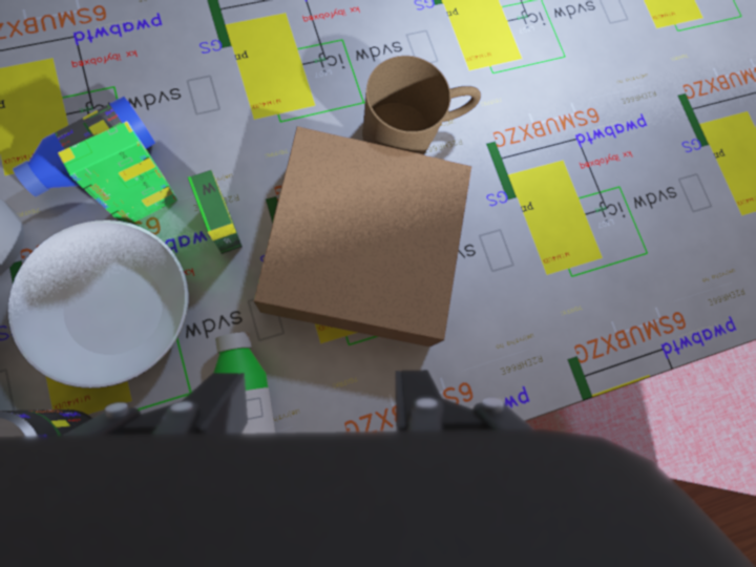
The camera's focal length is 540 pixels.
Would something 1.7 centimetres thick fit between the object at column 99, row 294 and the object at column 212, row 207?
yes

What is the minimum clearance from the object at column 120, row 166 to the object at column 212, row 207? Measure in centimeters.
2.5

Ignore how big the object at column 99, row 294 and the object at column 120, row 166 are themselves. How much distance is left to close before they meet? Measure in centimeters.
0.7

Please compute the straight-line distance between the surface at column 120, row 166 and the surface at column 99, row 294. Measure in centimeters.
13.5

